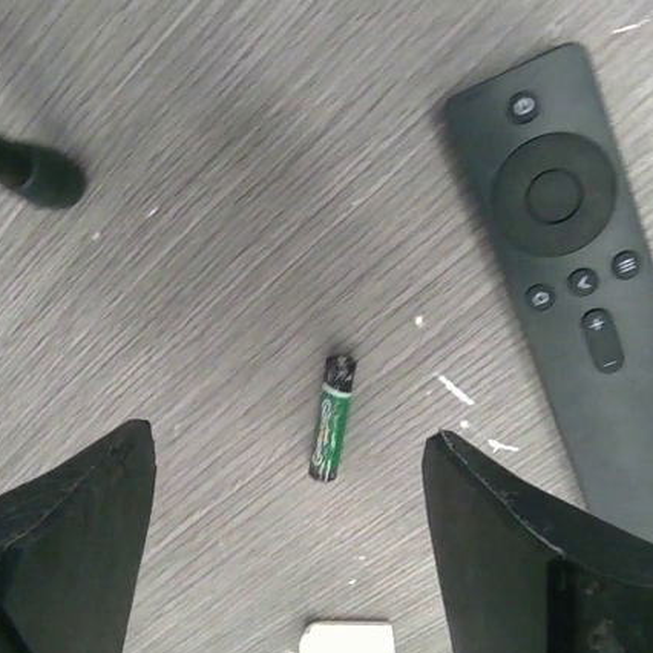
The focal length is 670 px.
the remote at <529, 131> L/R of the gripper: Right.
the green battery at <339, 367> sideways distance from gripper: Right by 15 mm.
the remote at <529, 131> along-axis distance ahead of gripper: 76 mm.
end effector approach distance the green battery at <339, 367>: 54 mm.
